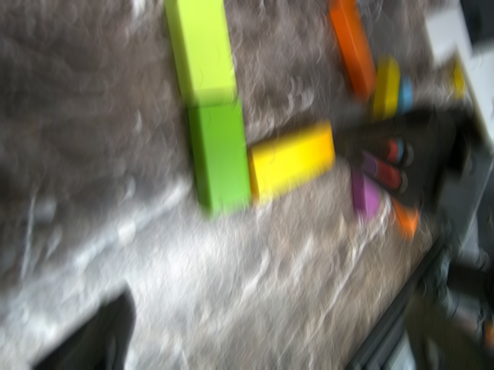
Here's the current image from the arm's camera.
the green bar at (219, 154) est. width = 3.2 centimeters
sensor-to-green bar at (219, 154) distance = 15.9 centimeters
